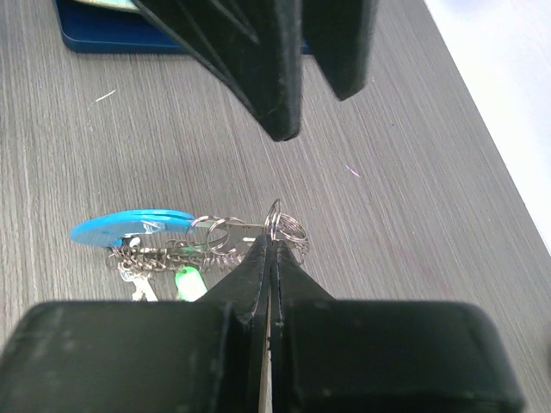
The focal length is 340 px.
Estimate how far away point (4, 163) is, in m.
0.282
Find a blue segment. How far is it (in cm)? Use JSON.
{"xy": [153, 221], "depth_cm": 17.0}
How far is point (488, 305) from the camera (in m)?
0.436
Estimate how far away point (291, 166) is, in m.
0.395
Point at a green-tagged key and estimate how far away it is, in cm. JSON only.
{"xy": [190, 284], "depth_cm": 29.3}
